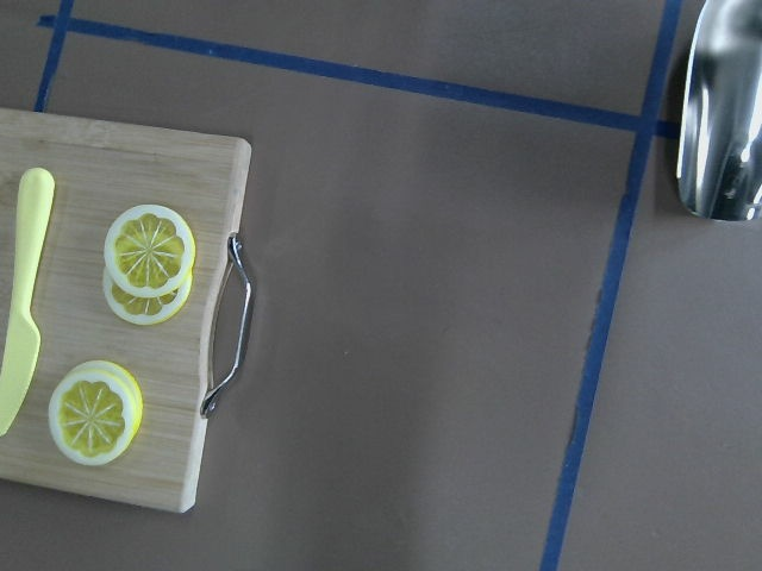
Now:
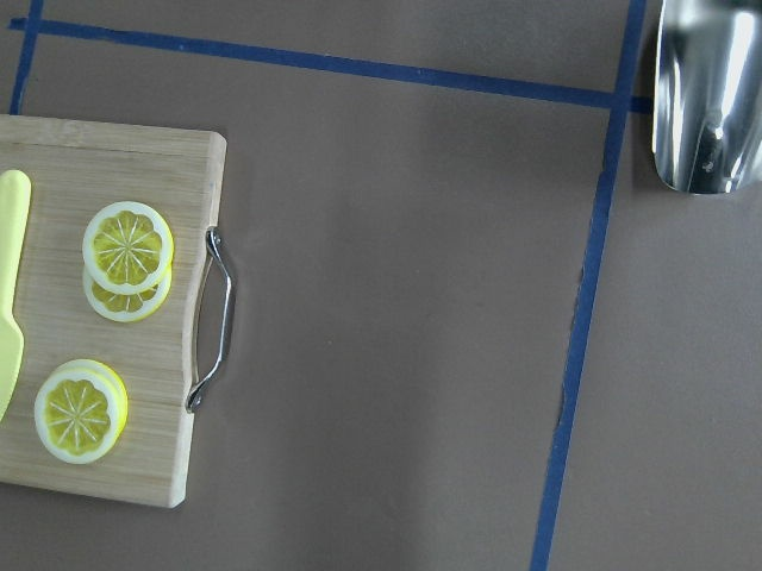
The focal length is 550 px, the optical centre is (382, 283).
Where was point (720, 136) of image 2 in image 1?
[745, 163]
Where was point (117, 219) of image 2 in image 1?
[140, 222]
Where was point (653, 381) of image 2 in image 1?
[668, 404]
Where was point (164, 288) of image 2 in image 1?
[184, 292]
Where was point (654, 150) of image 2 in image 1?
[678, 174]
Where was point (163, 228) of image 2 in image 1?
[186, 233]
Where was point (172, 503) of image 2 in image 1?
[182, 508]
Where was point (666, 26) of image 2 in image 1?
[697, 51]
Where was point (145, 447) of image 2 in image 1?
[159, 451]
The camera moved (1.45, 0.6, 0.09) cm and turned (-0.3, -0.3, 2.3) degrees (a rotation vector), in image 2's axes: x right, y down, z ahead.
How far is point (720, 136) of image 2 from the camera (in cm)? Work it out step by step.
Match in image 1: (745, 163)
Lens distortion: small
With the camera's turn undone = (745, 163) rotated by (0.3, 0.3, -2.3) degrees = (744, 145)
Shift in x = 744 − 720 = 24 px
Pixels from centre = 744 − 382 = 362 px
Depth = (focal length × move right − pixels from centre × move ahead) ÷ shift = (550 × 1.45 − 362 × 0.09) ÷ 24 = (797.5 − 32.58) ÷ 24 = 764.92 ÷ 24 = 31.9 cm
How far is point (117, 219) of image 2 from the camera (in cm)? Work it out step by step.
Match in image 1: (140, 222)
Lens distortion: small
With the camera's turn undone = (140, 222) rotated by (0.3, 0.3, -2.3) degrees = (141, 229)
Shift in x = 141 − 117 = 24 px
Pixels from centre = 141 − 382 = -241 px
Depth = (focal length × move right − pixels from centre × move ahead) ÷ shift = (550 × 1.45 − (-241) × 0.09) ÷ 24 = (797.5 − (-21.69)) ÷ 24 = 819.19 ÷ 24 = 34.1 cm
